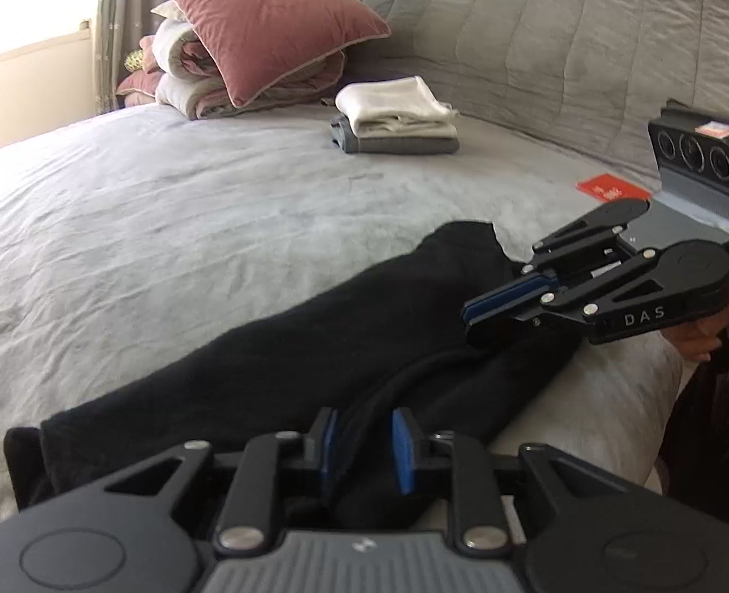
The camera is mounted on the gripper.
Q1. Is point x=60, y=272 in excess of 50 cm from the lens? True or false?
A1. False

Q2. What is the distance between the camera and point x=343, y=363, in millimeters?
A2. Depth: 204 mm.

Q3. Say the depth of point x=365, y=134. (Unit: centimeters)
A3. It's roughly 61.5 cm from the lens.

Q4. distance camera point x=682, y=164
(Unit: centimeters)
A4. About 18.5 cm from the camera.

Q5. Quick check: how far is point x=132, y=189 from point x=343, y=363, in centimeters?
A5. Close to 44.3 cm.

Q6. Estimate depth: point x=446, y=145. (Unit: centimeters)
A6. Somewhere near 64.7 cm.

